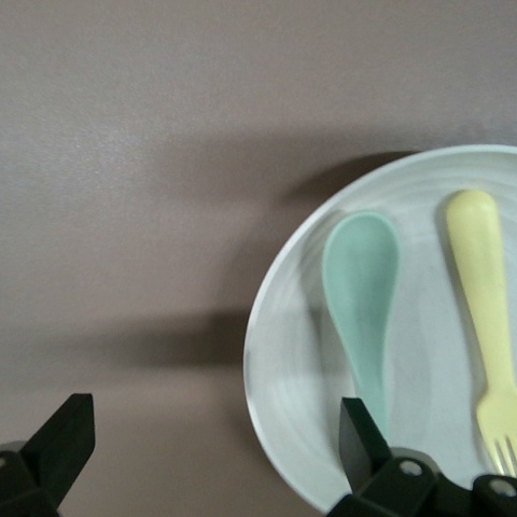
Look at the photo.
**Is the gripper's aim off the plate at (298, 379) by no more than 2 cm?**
no

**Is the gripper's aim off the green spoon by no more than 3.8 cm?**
no

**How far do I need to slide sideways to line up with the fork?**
14.8 cm to the right

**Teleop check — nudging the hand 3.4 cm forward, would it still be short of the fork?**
yes

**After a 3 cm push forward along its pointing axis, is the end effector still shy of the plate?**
yes

